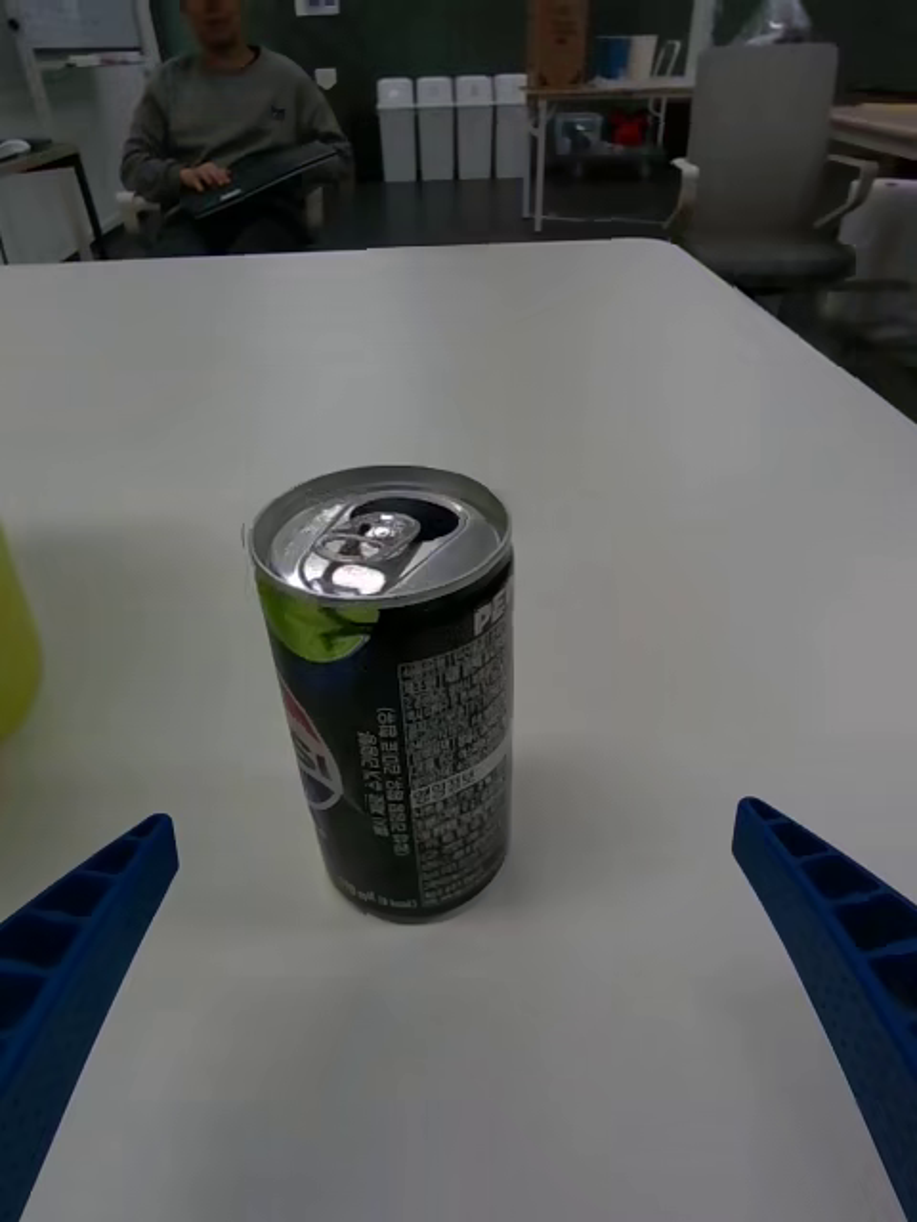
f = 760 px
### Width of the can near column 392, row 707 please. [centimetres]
5.1 cm

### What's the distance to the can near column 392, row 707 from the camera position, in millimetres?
149 mm

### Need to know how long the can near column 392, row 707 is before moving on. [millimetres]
115 mm

